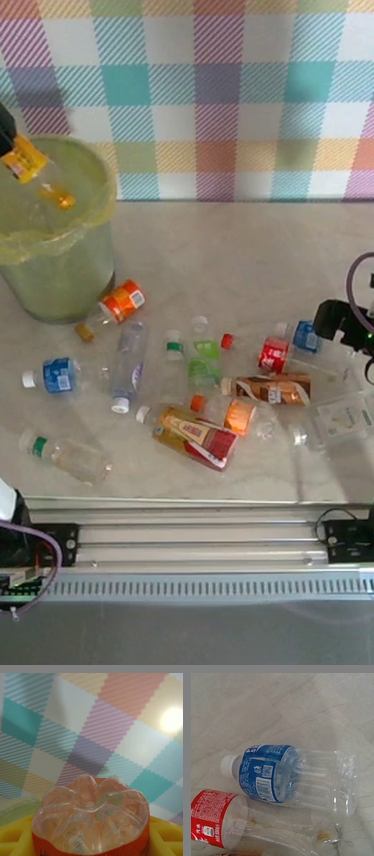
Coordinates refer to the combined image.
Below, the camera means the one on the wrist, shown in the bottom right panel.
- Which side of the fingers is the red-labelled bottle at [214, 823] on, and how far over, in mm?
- 62 mm to the left.
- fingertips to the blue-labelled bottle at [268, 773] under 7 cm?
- No.
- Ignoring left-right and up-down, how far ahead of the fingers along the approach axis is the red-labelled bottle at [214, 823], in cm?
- 10.1 cm.
